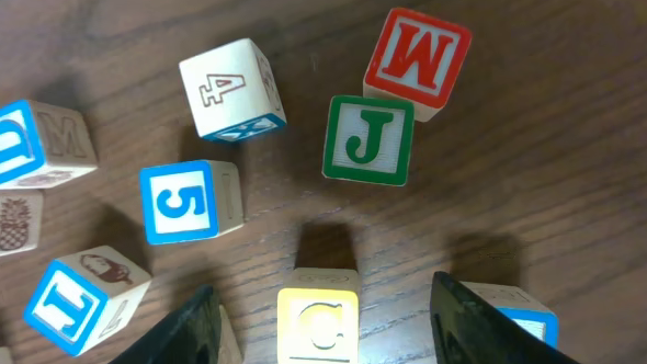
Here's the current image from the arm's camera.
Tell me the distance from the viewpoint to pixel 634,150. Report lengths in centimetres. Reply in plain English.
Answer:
Pixel 634,150 has a depth from the camera of 14.8 cm.
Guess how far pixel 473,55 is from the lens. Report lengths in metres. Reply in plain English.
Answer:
Pixel 473,55 sits 0.155 m from the camera.
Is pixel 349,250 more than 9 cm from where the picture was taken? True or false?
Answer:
True.
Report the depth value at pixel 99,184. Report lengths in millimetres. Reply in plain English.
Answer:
Pixel 99,184 is at a depth of 172 mm.
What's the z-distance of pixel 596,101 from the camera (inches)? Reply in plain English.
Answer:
The range from the camera to pixel 596,101 is 5.9 in.
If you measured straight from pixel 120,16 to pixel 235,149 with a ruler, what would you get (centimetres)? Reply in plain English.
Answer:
distance from pixel 120,16 to pixel 235,149 is roughly 9.0 cm
